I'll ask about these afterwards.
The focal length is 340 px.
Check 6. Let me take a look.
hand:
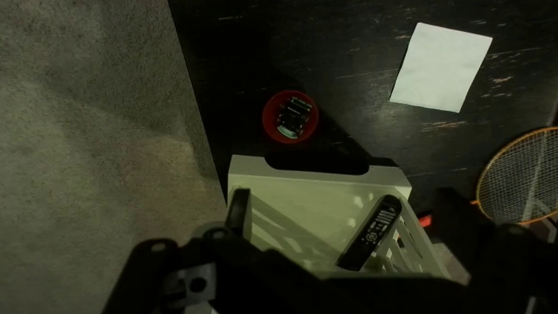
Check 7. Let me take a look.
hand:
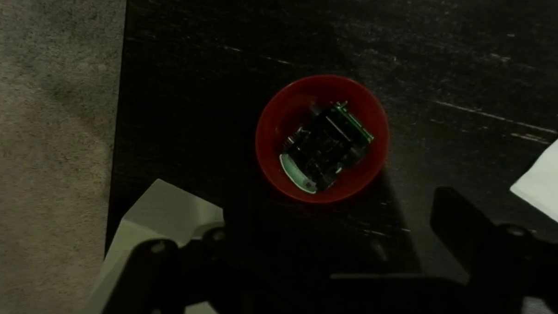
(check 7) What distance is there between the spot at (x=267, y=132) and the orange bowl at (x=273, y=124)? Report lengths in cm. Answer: approx. 1.1 cm
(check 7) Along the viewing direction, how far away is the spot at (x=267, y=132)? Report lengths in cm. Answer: approx. 32.5 cm
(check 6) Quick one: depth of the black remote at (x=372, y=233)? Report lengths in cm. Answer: approx. 80.6 cm
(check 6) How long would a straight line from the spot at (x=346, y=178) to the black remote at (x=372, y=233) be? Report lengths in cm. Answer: approx. 15.6 cm
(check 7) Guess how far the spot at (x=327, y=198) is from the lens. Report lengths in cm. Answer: approx. 32.3 cm
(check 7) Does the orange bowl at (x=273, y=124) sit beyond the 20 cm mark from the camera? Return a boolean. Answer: true
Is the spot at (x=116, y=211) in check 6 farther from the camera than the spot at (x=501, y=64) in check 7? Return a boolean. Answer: true
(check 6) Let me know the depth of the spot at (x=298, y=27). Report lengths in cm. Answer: approx. 67.4 cm
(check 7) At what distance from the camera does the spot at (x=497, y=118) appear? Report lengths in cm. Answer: approx. 33.8 cm
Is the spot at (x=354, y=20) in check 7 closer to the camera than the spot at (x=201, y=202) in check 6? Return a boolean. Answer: true
